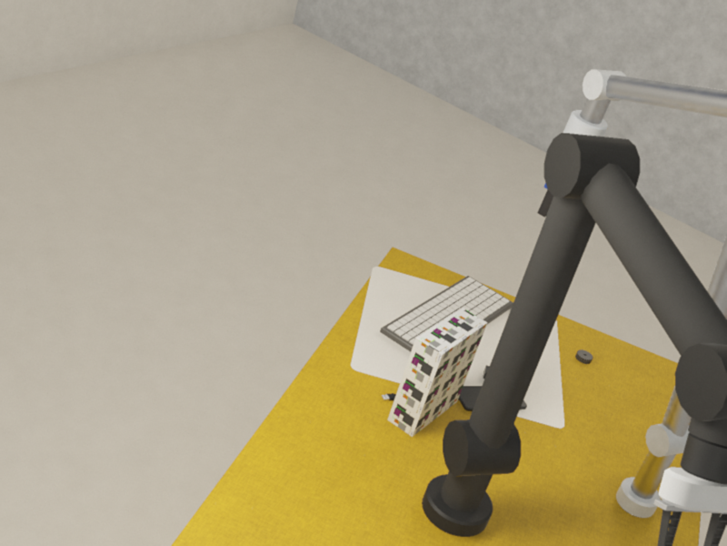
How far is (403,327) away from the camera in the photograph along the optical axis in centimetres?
214.0

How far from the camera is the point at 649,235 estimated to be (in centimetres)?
129.5

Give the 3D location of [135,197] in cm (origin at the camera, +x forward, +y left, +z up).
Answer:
(403.8, 89.7, 29.5)

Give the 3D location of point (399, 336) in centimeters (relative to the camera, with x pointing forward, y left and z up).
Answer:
(211.4, -7.4, -13.0)

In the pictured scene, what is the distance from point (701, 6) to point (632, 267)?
391.6 centimetres

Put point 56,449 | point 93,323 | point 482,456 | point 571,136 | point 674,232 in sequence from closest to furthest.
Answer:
point 571,136 → point 482,456 → point 56,449 → point 93,323 → point 674,232

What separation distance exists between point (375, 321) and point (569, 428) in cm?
45.3

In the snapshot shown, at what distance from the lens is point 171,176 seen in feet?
13.94

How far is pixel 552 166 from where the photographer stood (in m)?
1.41

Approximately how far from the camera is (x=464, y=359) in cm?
190.0

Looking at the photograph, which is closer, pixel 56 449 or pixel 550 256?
pixel 550 256

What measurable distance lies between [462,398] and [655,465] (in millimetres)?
389

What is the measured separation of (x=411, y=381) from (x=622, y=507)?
0.45 metres

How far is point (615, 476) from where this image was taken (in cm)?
193.2

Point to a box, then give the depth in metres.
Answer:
(436, 370), 1.797 metres

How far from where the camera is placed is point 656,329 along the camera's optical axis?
420.5 centimetres

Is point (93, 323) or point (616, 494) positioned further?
point (93, 323)

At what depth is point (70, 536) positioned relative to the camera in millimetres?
2588
